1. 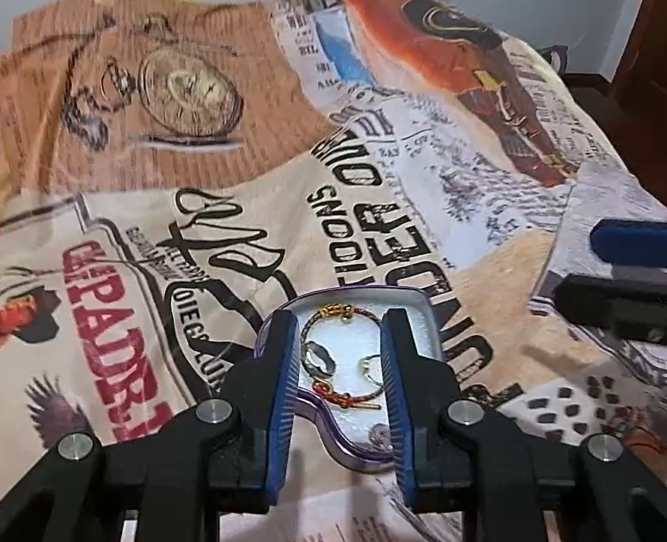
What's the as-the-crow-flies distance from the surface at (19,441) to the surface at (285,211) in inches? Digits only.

10.1

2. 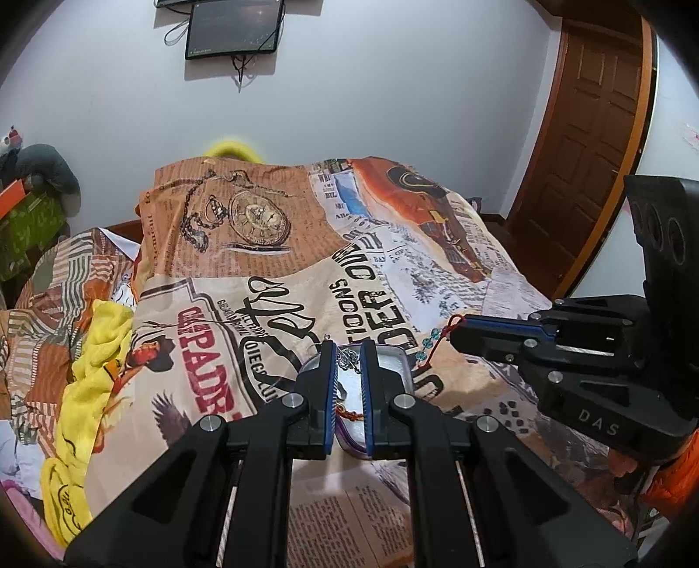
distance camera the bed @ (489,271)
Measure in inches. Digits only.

17.4

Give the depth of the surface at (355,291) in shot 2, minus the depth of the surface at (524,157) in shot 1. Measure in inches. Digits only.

-5.4

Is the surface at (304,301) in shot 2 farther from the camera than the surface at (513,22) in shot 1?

No

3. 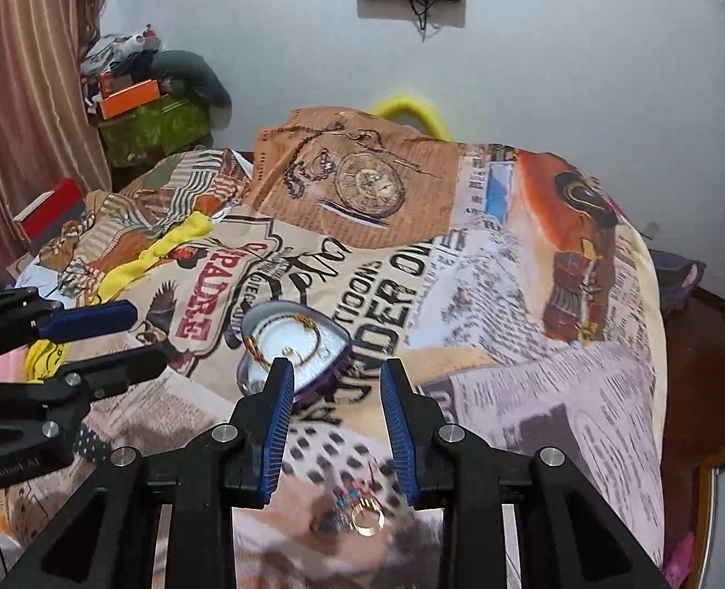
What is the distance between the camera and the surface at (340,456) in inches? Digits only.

8.1

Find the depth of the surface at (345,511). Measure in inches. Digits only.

7.1

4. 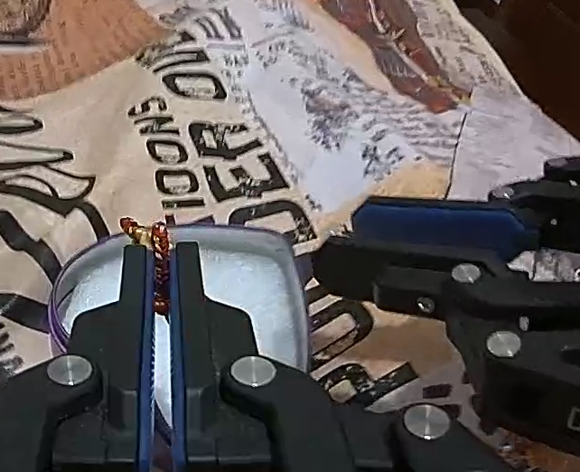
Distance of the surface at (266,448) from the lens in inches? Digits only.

3.0

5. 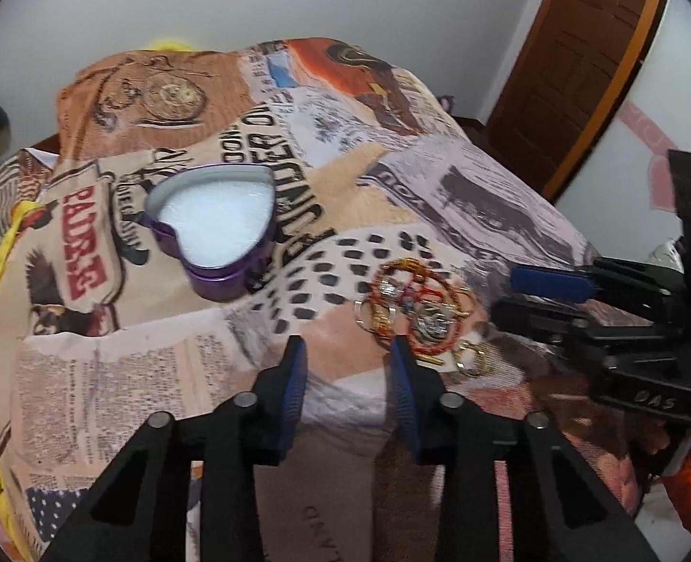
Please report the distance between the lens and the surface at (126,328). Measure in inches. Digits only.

6.1

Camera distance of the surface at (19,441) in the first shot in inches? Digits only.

7.5

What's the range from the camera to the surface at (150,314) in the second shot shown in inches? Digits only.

11.9

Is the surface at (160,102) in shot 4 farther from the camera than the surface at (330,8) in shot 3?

No

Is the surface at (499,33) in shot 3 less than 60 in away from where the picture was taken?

Yes

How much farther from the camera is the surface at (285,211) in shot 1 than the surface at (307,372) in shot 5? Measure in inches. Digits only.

9.6

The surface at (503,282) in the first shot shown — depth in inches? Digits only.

11.1

